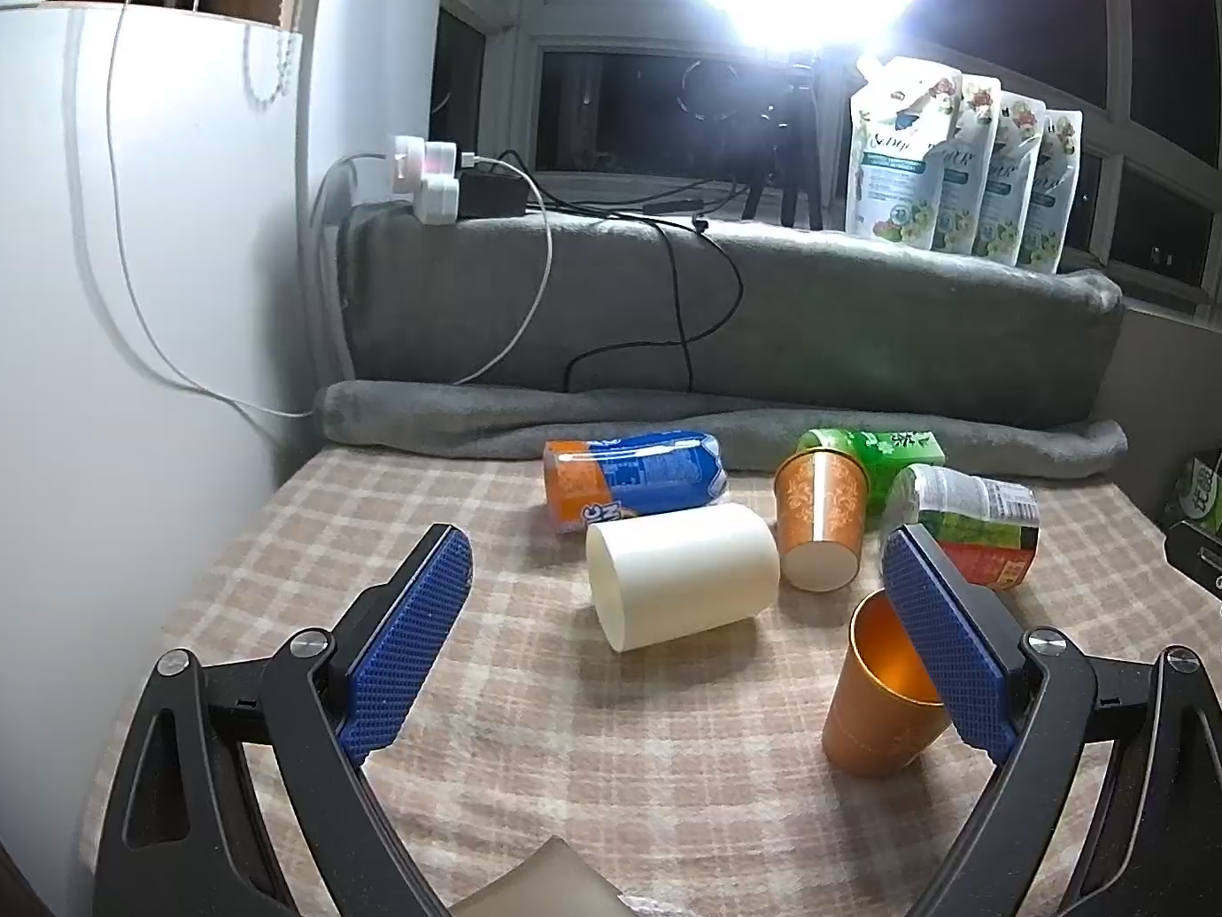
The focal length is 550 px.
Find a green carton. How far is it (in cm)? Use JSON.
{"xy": [893, 454], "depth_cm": 40.3}
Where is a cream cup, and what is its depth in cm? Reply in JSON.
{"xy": [683, 572], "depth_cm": 26.5}
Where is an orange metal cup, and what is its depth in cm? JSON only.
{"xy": [877, 692], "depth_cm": 17.4}
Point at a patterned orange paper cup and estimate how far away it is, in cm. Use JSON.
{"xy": [820, 518], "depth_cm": 32.3}
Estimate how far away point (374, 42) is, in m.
0.47
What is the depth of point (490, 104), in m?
1.00
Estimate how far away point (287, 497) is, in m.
0.35
